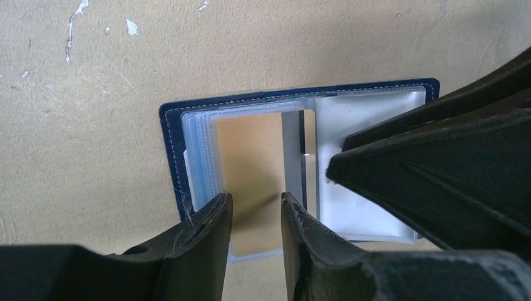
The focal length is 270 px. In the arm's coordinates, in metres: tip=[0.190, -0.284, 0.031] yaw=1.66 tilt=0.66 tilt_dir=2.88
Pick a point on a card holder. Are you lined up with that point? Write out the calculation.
Card holder: at (350, 106)
Going straight down, the gripper lands at: (252, 193)
Offset right in the picture ≈ 0.061 m
Offset up in the picture ≈ 0.050 m
Picture right, in the arm's axes = (cos(yaw), sin(yaw)) = (cos(1.66), sin(1.66)) = (-0.089, 0.996)
Picture up, in the arm's axes = (-sin(yaw), cos(yaw)) = (-0.996, -0.089)
Move = offset right × picture right + offset up × picture up = 0.061 × (-0.089, 0.996) + 0.050 × (-0.996, -0.089) = (-0.055, 0.056) m
New position = tip + move = (0.190, -0.284) + (-0.055, 0.056) = (0.135, -0.228) m
Length of the move = √((-0.055)² + 0.056²) = 0.078 m
Lined up (within 0.02 m)? 0.078 ≥ 0.02, so no
